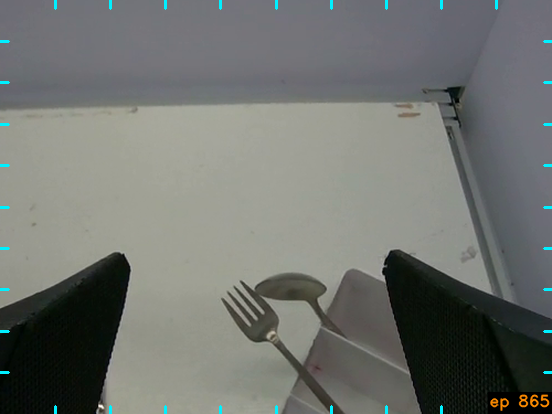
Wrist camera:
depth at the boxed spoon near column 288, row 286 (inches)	11.9
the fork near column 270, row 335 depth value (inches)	12.5
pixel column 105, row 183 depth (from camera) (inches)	22.0
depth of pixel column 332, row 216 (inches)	20.5
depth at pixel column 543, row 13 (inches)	18.1
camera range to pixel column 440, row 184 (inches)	21.4
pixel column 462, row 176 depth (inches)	22.1
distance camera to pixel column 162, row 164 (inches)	22.6
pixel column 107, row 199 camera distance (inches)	21.4
